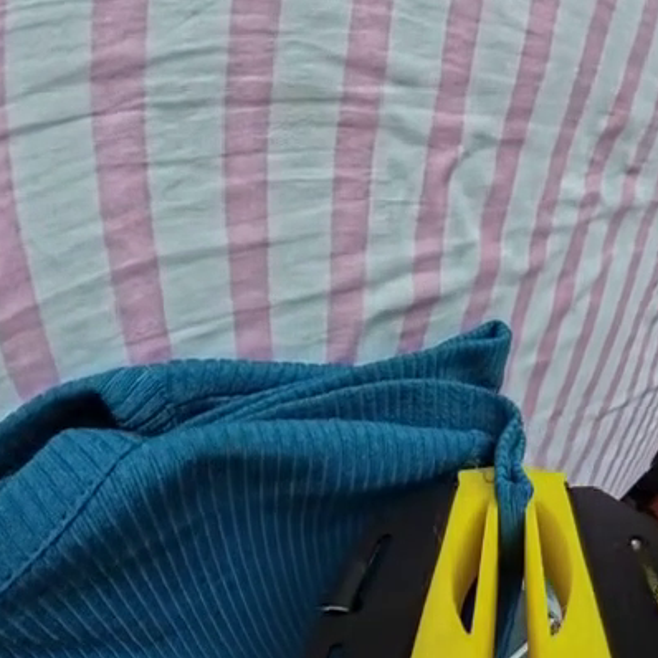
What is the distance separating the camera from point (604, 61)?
0.645 ft

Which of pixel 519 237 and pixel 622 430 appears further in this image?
pixel 622 430

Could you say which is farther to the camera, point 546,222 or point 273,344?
point 546,222

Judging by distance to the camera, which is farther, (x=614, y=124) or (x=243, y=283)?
(x=614, y=124)

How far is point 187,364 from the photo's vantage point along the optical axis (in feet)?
0.546

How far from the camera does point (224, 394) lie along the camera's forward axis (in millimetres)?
171

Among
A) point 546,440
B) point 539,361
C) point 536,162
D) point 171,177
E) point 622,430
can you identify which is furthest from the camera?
point 622,430

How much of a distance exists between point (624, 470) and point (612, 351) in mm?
293

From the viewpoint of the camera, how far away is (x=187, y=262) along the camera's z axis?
0.157m

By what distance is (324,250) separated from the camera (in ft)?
0.594

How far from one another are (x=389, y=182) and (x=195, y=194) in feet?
0.237

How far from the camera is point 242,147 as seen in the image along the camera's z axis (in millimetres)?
150

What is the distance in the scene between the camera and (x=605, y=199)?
9.71 inches

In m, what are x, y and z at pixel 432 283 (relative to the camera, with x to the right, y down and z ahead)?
(0.046, -0.022, 0.214)

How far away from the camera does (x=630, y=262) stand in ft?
0.948

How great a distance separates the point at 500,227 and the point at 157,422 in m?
0.171

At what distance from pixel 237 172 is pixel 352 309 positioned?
7.5cm

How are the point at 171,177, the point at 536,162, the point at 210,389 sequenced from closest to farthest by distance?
1. the point at 171,177
2. the point at 210,389
3. the point at 536,162

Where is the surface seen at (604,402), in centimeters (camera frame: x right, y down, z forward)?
(24.8, 5.8, 36.9)

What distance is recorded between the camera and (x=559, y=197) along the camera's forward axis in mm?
229

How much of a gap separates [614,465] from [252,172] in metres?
0.524

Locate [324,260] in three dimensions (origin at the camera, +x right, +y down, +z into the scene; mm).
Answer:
(-2, -26, 183)

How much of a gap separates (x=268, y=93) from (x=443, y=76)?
2.68 inches
